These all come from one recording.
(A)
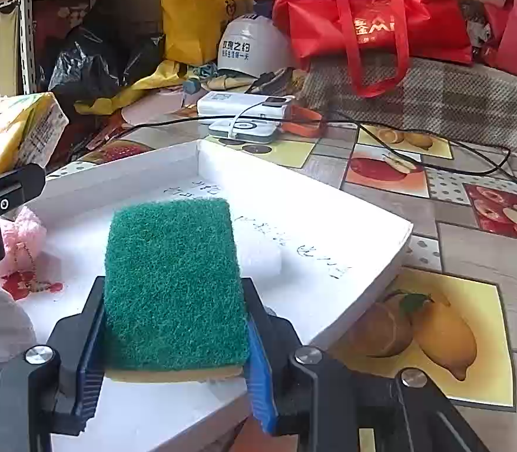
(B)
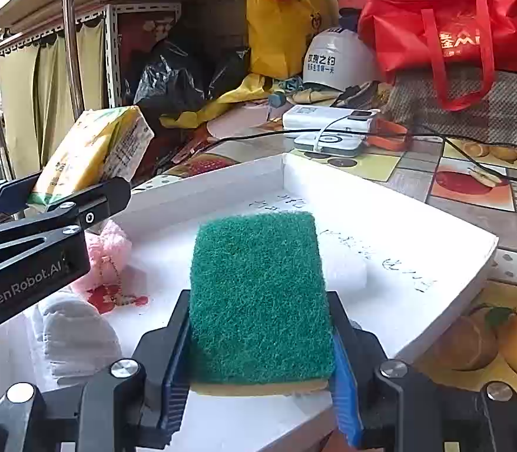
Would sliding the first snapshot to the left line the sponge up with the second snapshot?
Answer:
no
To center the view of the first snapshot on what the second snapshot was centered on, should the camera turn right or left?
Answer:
left
